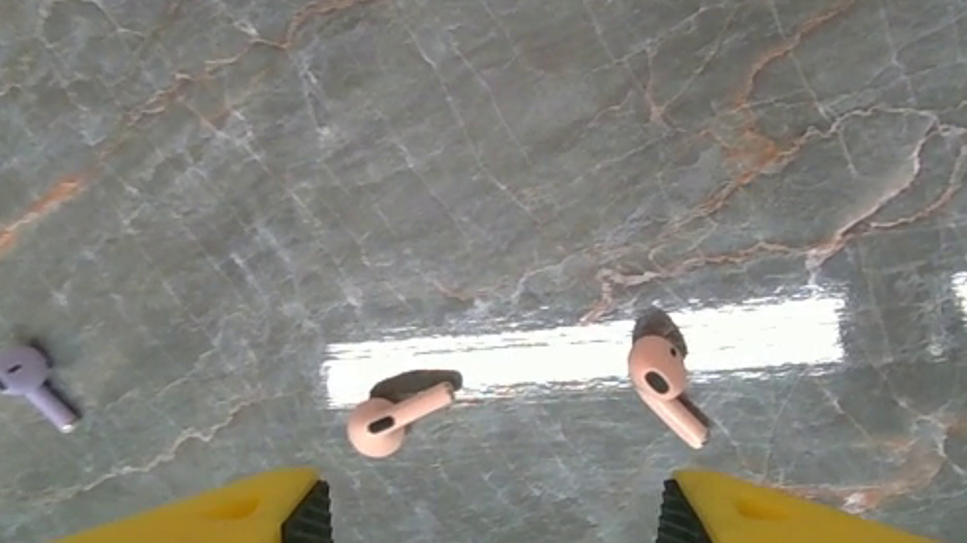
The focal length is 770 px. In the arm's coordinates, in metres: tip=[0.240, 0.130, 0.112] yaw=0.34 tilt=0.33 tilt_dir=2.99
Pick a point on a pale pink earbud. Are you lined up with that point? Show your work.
Pale pink earbud: pixel (656, 362)
Spot straight below the gripper: (613, 241)
Offset right in the image ≈ 0.013 m
Offset up in the image ≈ -0.025 m
Image right, in the arm's axes = (cos(yaw), sin(yaw)) = (cos(0.34), sin(0.34)) = (0.943, 0.333)
Image up, in the arm's axes = (-sin(yaw), cos(yaw)) = (-0.333, 0.943)
Move = offset right × image right + offset up × image up = 0.013 × (0.943, 0.333) + (-0.025) × (-0.333, 0.943) = (0.021, -0.019) m
Target = tip + move = (0.240, 0.130) + (0.021, -0.019) = (0.261, 0.111) m
Length of the move = √(0.021² + (-0.019)²) = 0.028 m
Lined up (within 0.02 m)? 0.028 ≥ 0.02, so no
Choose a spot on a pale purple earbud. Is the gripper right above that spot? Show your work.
Pale purple earbud: pixel (22, 368)
Spot straight below the gripper: (613, 241)
Offset right in the image ≈ -0.178 m
Offset up in the image ≈ -0.055 m
Image right, in the arm's axes = (cos(yaw), sin(yaw)) = (cos(0.34), sin(0.34)) = (0.943, 0.333)
Image up, in the arm's axes = (-sin(yaw), cos(yaw)) = (-0.333, 0.943)
Move = offset right × image right + offset up × image up = -0.178 × (0.943, 0.333) + (-0.055) × (-0.333, 0.943) = (-0.150, -0.111) m
Target = tip + move = (0.240, 0.130) + (-0.150, -0.111) = (0.090, 0.019) m
Length of the move = √((-0.150)² + (-0.111)²) = 0.187 m
Lined up (within 0.02 m)? 0.187 ≥ 0.02, so no
